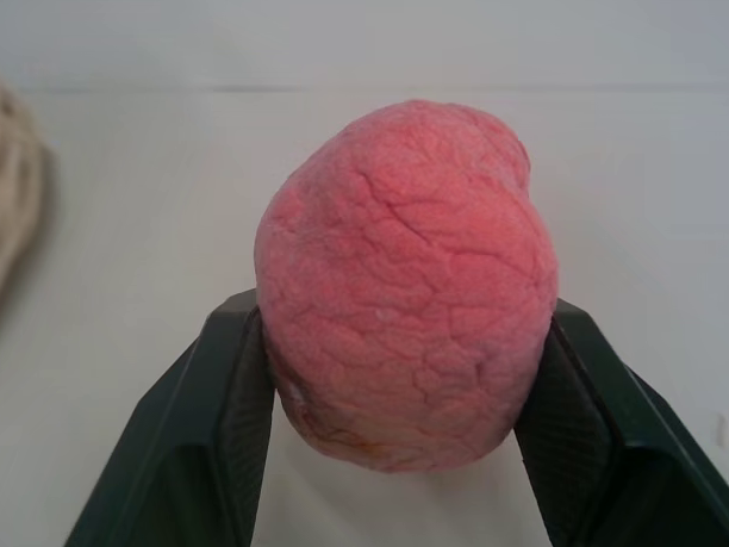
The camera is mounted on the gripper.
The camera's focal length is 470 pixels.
What's the depth of the surface at (388, 299) in this frame? Report lengths in millimetres. Just the number.
63

What's the depth of the surface at (519, 176) in this frame? Report lengths in millimetres. Just the number.
78

What's the depth of the surface at (254, 473) in this frame? Report lengths in millimetres. Just the number.
71

What's the depth of the surface at (519, 244) in this frame? Report lengths in millimetres. Just the number.
66

What's the depth of the surface at (369, 131) in this frame? Report lengths in millimetres. Just the number.
70

